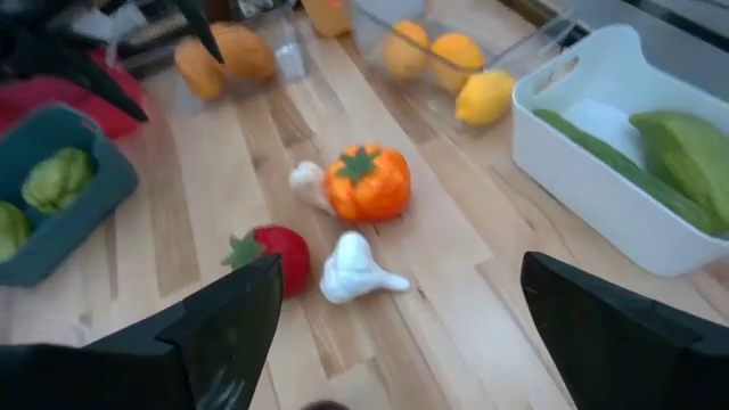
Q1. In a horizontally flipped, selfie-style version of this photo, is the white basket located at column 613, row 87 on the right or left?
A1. left

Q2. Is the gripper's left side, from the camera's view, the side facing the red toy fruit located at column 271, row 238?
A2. yes

